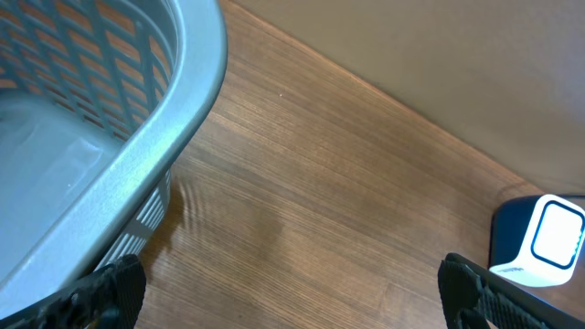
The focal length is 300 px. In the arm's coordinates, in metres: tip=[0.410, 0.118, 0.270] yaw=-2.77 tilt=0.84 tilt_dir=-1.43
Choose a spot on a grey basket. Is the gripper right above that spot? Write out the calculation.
Grey basket: at (112, 64)
Where the gripper would land: (231, 273)
Offset right in the picture ~ -0.107 m
Offset up in the picture ~ 0.137 m
Picture right, in the arm's axes = (cos(yaw), sin(yaw)) = (cos(-2.77), sin(-2.77)) = (-0.932, -0.363)
Picture up, in the arm's axes = (-sin(yaw), cos(yaw)) = (0.363, -0.932)
Move = offset right * picture right + offset up * picture up = -0.107 * (-0.932, -0.363) + 0.137 * (0.363, -0.932) = (0.149, -0.089) m
Goal = tip + move = (0.410, 0.118) + (0.149, -0.089) = (0.559, 0.029) m
Distance to move = sqrt(0.149**2 + (-0.089)**2) = 0.174 m
Lined up (within 0.02 m)? 0.174 >= 0.02, so no
